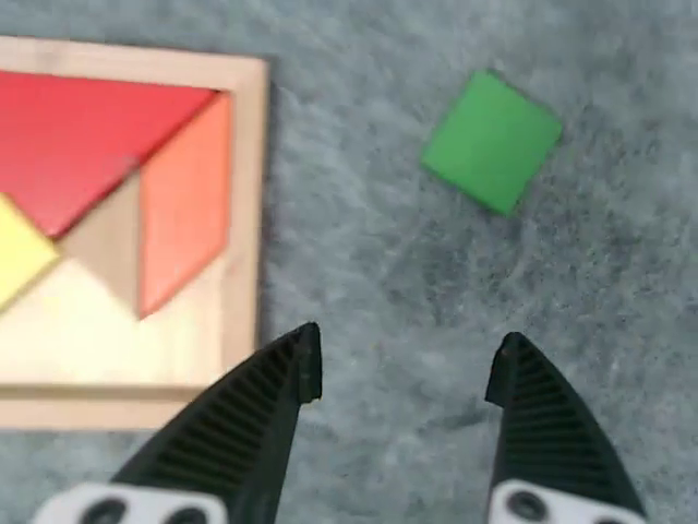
* **point-to-point distance the spot at (39, 157)–the tan triangle near (104, 234):** 2.9 cm
* **depth of the tan triangle near (104, 234):** 15.8 cm
* **dist the spot at (112, 287) to the spot at (627, 286):** 18.3 cm
